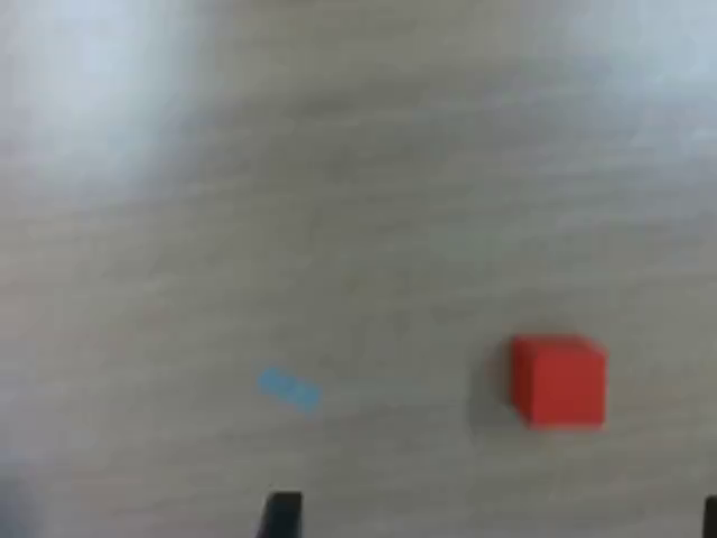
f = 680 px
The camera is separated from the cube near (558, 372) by 23.0 cm.
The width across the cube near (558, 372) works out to 3.3 cm.
